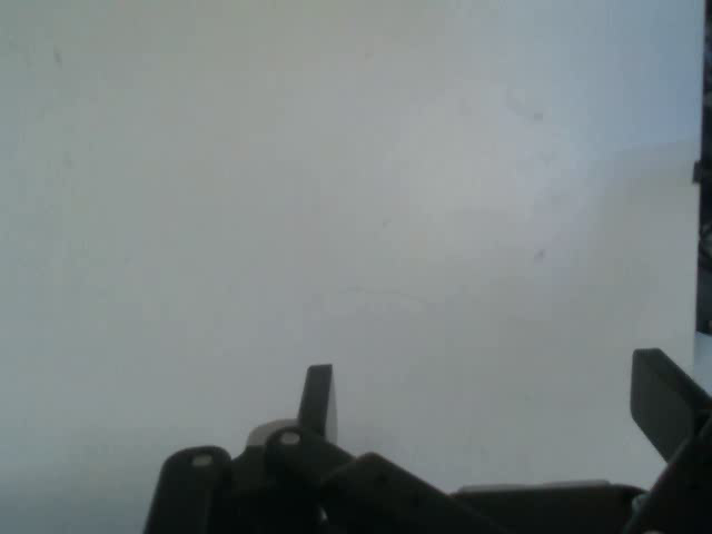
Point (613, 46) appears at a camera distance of 36.4 centimeters.
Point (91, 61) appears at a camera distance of 31.5 centimeters.
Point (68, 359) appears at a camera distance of 30.5 centimeters.
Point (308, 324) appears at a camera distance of 32.5 centimeters.
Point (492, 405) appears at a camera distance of 33.9 centimeters.
